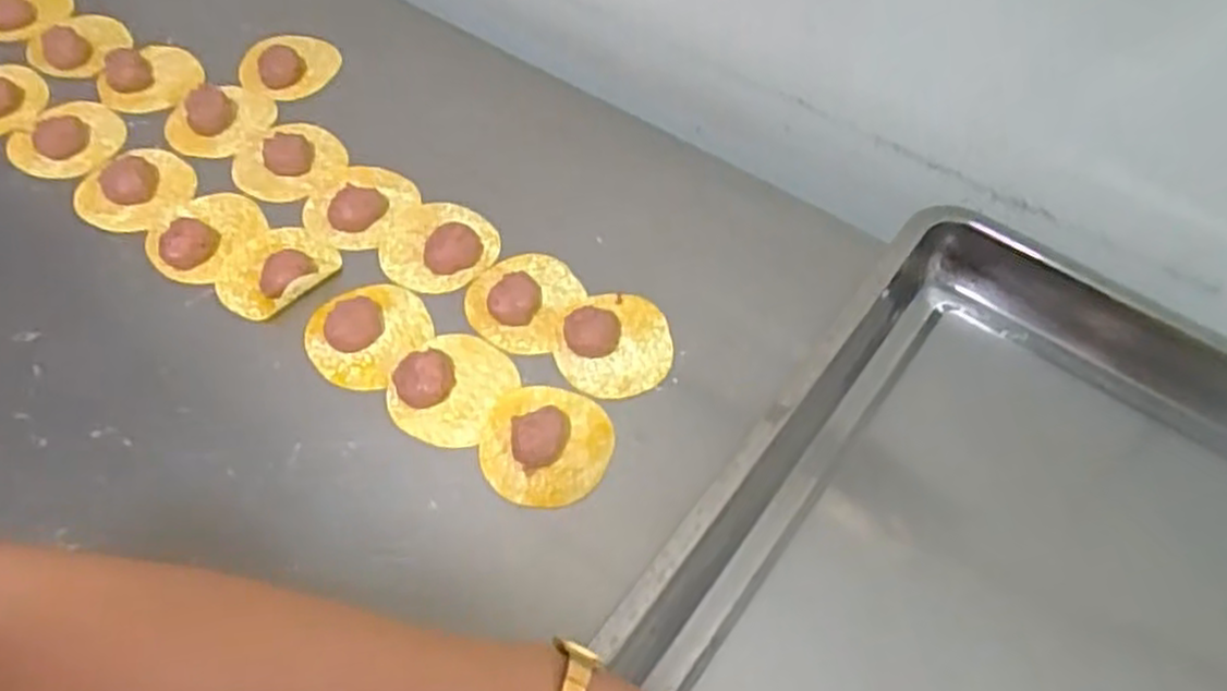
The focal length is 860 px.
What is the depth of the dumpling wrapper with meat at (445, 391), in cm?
56.0
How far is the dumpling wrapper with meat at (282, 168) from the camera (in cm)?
66.7
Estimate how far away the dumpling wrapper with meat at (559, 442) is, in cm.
53.8
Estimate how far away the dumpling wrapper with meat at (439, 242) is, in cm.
63.1
